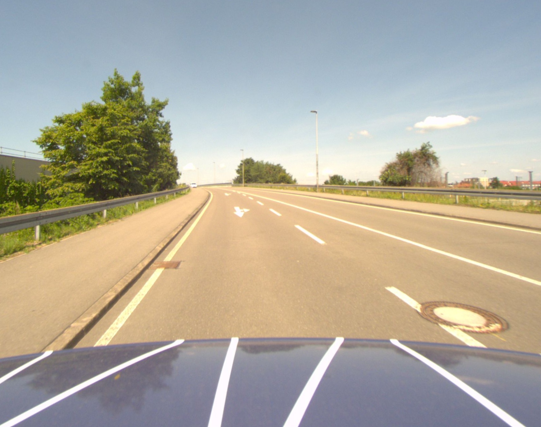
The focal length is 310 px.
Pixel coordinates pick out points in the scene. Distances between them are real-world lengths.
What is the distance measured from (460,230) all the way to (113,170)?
1611 cm

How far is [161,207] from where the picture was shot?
17.2 m

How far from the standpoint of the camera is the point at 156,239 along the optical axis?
839 cm

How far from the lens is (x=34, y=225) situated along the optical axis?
638 centimetres

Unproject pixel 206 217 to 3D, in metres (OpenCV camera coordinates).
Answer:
(-3.06, 0.15, 14.17)

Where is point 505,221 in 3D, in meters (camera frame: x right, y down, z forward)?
(7.26, 0.17, 10.76)

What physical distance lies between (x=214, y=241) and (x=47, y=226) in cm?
413

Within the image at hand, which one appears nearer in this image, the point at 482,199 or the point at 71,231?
the point at 71,231

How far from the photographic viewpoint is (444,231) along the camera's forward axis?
9.64m

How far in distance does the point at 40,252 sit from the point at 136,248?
200 cm

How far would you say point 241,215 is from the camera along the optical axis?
48.3ft

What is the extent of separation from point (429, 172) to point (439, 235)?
16.2 metres

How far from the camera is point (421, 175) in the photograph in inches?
951

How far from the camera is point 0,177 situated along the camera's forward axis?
27.0 m

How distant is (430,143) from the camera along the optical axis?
2329 cm

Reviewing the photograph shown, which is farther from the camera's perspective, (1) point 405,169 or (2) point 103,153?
(1) point 405,169

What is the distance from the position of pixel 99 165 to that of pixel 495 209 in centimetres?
1815

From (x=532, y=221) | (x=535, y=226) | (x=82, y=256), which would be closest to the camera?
(x=82, y=256)

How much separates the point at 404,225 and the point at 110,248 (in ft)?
29.5

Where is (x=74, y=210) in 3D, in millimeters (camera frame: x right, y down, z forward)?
(-6574, -107, 9673)

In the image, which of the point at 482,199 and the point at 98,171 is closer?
the point at 482,199

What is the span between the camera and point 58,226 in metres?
7.23

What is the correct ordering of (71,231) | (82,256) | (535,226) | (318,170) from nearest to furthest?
(82,256), (71,231), (535,226), (318,170)
